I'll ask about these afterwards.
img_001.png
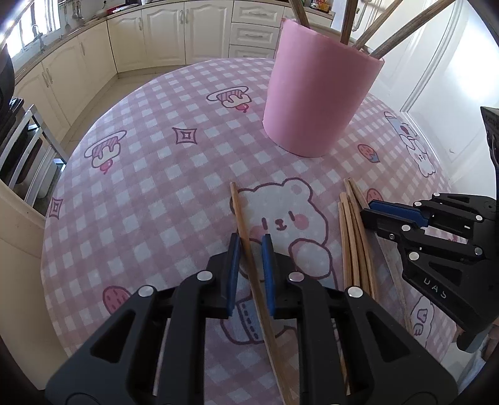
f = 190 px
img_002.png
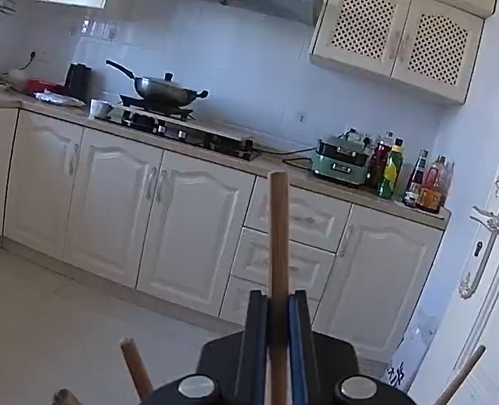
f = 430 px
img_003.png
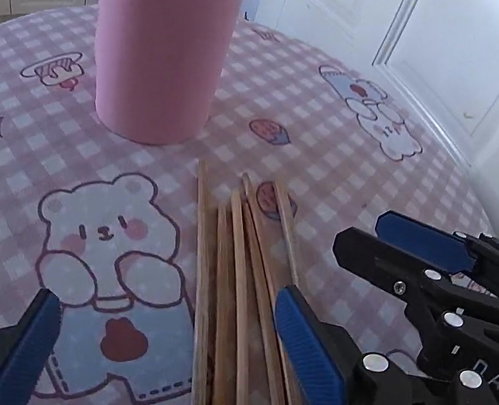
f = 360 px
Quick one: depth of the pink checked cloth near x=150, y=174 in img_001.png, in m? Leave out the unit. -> 0.142
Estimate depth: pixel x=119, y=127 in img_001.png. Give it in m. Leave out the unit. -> 0.165
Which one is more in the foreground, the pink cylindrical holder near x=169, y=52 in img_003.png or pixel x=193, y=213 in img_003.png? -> pink cylindrical holder near x=169, y=52 in img_003.png
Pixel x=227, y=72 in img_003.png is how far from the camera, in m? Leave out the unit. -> 0.302
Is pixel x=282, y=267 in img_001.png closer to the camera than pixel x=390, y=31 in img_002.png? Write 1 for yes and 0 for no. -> 1
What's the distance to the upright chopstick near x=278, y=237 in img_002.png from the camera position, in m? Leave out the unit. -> 0.136
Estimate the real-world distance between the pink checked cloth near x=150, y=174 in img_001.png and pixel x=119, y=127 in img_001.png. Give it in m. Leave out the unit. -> 0.085
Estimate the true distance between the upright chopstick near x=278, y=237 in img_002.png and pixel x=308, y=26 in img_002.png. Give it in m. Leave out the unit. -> 2.166
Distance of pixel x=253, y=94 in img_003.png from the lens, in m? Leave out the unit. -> 0.290
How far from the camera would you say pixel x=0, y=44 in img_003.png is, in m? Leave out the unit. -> 0.242
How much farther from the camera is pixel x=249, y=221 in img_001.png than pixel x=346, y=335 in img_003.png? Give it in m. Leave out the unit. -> 0.040
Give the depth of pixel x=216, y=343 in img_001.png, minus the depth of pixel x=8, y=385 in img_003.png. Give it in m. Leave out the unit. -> 0.028
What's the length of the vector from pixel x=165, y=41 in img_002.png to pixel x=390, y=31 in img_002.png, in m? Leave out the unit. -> 1.175
